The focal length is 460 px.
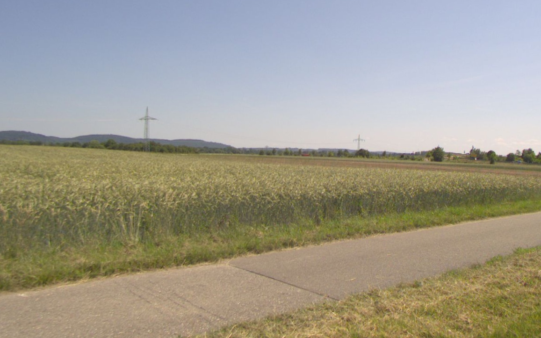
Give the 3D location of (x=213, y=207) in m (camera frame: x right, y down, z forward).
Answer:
(-1.24, 0.82, 10.40)

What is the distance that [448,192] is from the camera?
1545 centimetres

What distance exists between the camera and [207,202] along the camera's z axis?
31.4 feet

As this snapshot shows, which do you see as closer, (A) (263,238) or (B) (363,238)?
(A) (263,238)

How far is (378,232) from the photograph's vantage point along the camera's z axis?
1036 cm

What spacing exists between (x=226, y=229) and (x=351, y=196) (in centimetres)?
418

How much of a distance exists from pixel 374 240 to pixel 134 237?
464 centimetres

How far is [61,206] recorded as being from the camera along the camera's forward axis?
9168 millimetres

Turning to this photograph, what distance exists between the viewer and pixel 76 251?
24.6ft

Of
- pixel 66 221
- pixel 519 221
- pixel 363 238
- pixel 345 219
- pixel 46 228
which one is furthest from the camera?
pixel 519 221

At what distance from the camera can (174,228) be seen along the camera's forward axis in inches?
377

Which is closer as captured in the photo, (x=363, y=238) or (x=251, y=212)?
(x=363, y=238)

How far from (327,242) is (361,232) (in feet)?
4.11

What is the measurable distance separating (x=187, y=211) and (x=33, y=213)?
282 cm

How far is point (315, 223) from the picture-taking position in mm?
11770

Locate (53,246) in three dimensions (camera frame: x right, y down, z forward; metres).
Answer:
(-3.39, 1.16, 7.57)

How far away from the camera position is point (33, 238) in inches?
318

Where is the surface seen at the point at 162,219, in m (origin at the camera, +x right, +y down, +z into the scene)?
(-2.07, 0.93, 9.17)

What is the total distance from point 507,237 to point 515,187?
1010cm

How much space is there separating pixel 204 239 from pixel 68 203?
7.79ft

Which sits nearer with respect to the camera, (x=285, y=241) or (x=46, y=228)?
(x=46, y=228)

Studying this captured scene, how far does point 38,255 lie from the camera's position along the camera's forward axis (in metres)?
7.21

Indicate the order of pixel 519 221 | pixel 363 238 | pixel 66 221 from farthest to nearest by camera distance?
pixel 519 221
pixel 363 238
pixel 66 221
